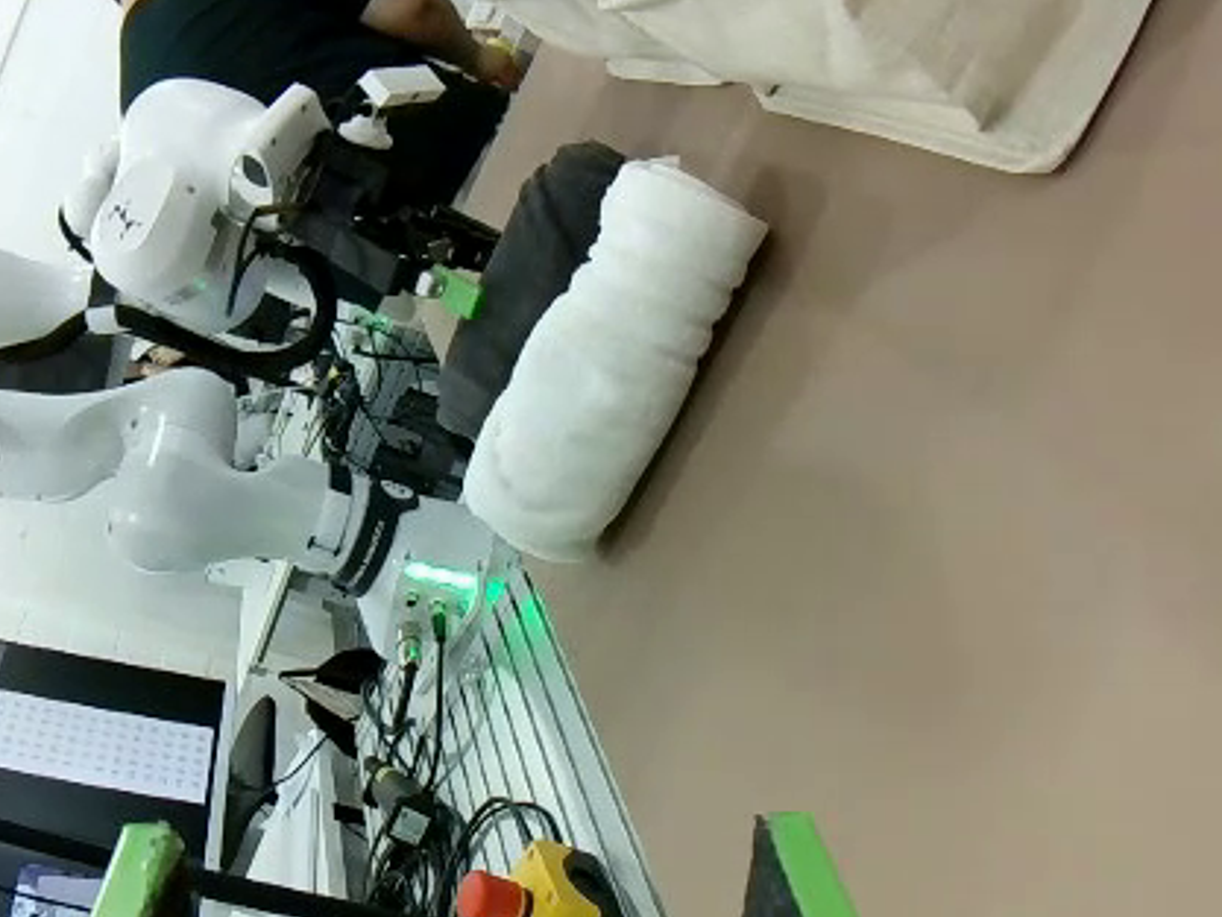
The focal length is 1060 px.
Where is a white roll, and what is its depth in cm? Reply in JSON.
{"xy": [581, 420], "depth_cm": 51.9}
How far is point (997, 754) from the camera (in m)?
0.29
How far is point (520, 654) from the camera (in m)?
1.00
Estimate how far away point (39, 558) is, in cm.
426.9
